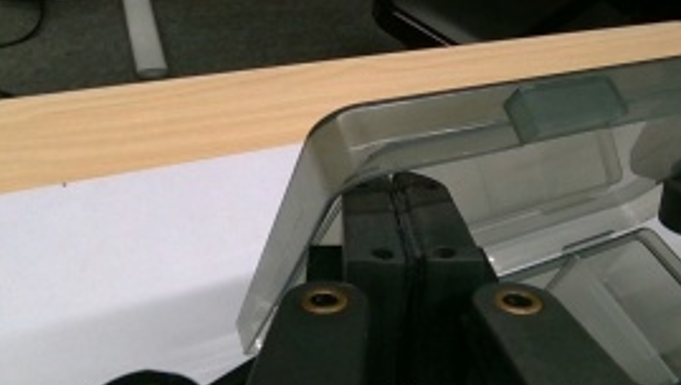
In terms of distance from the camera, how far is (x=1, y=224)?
25.3 cm

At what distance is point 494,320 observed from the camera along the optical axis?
68mm

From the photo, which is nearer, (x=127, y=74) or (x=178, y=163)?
(x=178, y=163)

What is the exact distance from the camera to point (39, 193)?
26.8cm

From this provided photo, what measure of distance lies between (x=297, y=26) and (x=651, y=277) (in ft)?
4.712

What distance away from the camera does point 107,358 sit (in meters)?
0.219

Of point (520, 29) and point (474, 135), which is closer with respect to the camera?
point (474, 135)

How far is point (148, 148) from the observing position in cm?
32.8

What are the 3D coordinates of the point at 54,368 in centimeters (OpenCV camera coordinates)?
(-11.2, 6.9, 21.3)

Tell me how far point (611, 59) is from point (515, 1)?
20.18 inches

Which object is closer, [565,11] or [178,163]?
[178,163]

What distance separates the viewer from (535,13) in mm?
929

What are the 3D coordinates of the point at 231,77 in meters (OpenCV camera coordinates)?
(-0.075, -0.079, 0.385)

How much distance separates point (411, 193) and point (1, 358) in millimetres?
195

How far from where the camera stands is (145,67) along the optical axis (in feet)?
4.249

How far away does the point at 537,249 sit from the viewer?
242 millimetres

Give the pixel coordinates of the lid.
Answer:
[575,153]

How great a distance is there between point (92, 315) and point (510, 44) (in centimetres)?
39.2
